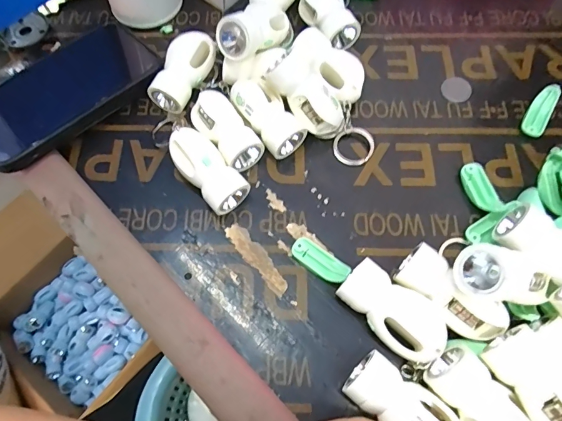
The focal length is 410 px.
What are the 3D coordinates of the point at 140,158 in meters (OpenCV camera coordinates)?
(-0.108, -0.040, 0.302)

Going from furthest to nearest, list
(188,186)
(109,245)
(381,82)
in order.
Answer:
(381,82) → (188,186) → (109,245)

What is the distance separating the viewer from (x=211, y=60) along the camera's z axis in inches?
12.62

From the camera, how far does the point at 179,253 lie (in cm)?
27.6

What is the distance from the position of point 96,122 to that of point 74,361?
2.249 ft

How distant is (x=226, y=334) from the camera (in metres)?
0.256

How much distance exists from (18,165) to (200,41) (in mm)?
164

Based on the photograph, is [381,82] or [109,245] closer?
[109,245]

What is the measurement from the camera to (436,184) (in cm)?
30.5

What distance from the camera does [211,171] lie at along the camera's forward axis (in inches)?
10.59

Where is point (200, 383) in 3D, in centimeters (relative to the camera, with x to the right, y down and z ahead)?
(-4.7, 10.1, 23.3)

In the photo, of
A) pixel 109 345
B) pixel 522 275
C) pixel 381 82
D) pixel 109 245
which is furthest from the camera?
pixel 109 345

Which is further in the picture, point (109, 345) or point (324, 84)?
point (109, 345)

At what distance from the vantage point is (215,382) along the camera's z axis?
0.765 feet

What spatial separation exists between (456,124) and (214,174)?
19.4cm

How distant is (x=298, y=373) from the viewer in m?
0.249

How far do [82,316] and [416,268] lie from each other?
30.95 inches

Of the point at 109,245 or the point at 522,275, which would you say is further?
the point at 109,245

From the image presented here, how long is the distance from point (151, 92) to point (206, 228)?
11.5 cm

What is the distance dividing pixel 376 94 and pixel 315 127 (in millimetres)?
66

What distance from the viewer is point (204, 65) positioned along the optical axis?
0.315 m

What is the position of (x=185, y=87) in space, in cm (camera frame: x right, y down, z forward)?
(-7.4, -9.5, 30.8)

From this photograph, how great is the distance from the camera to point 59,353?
80.6 centimetres
